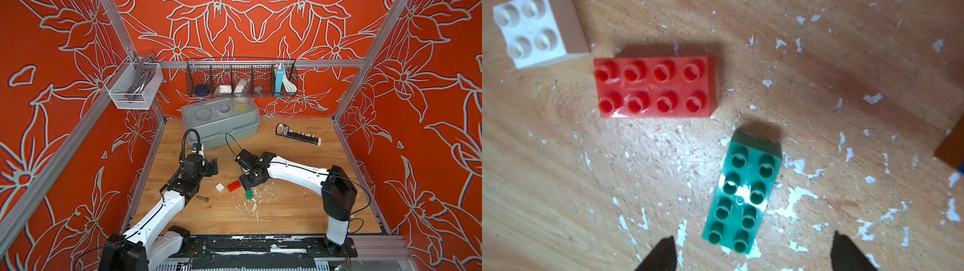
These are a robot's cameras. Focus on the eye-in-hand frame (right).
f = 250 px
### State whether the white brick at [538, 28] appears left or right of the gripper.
left

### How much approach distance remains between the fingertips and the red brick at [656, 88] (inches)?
approx. 2.5 inches

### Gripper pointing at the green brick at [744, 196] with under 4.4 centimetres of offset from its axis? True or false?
true

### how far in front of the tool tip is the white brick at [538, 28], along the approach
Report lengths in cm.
approx. 7.4 centimetres

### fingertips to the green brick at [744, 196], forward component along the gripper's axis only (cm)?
approx. 4.7 centimetres

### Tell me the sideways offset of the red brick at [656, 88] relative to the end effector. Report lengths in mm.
left: 55 millimetres

